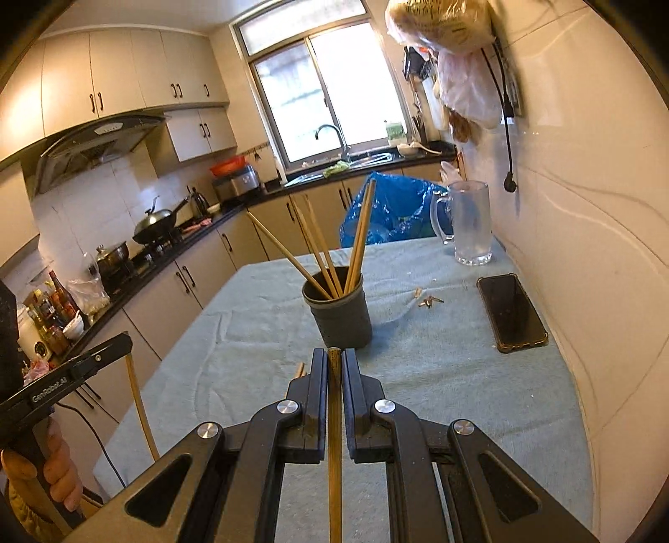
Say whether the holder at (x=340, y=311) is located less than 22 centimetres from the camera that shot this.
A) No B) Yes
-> A
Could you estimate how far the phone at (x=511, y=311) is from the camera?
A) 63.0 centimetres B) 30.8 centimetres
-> B
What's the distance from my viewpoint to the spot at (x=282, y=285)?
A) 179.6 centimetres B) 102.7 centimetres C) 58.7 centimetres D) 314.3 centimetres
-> C
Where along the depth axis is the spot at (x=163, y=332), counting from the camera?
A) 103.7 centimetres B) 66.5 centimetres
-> A
